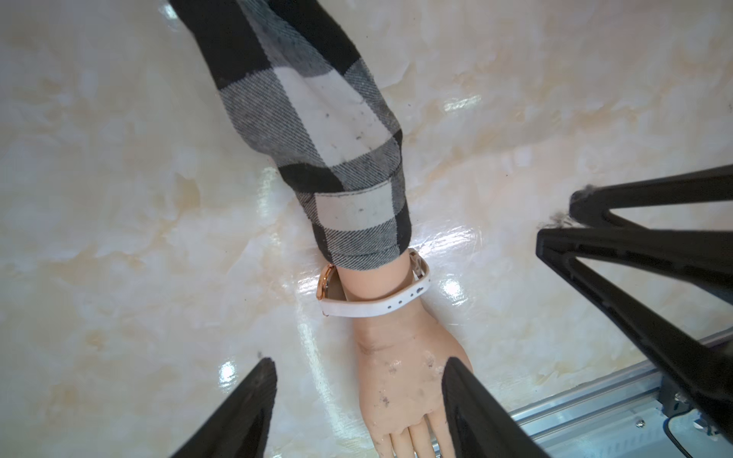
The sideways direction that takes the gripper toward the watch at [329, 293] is left.
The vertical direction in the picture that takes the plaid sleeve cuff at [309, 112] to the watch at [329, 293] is down.
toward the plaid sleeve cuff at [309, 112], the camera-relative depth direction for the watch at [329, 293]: closer
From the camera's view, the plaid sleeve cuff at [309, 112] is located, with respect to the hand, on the left.
